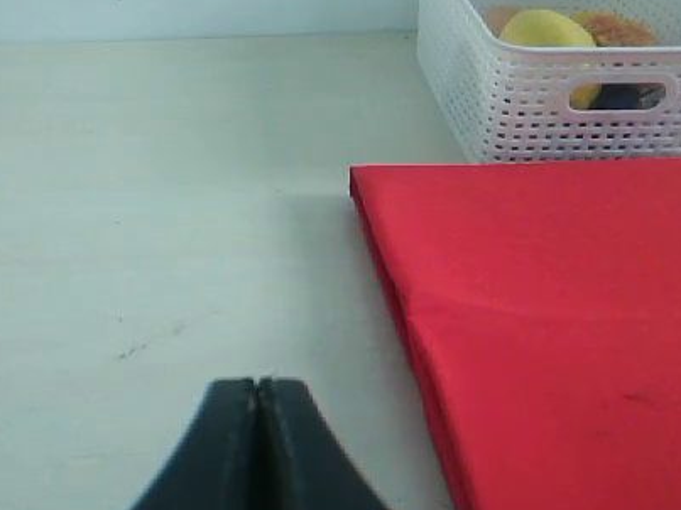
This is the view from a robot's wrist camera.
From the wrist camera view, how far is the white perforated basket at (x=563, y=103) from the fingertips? roughly 15.6 inches
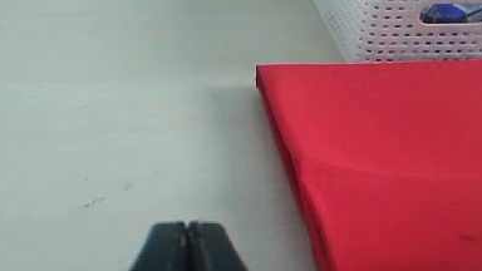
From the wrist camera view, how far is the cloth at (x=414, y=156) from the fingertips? roughly 12.4 inches
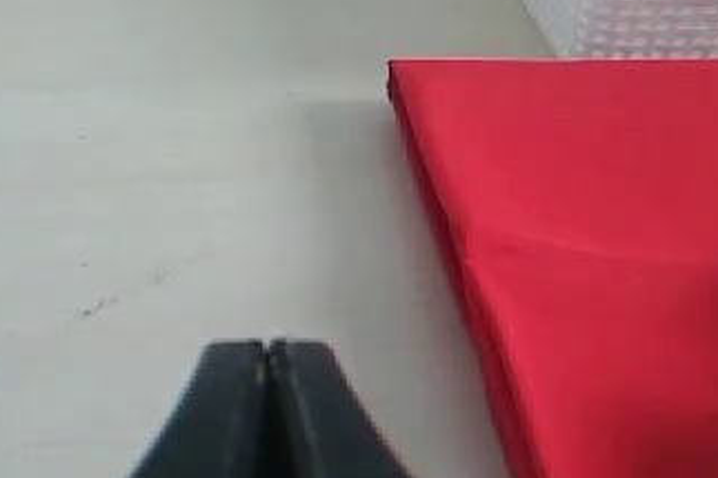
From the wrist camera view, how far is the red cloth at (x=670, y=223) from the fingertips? roughly 12.4 inches
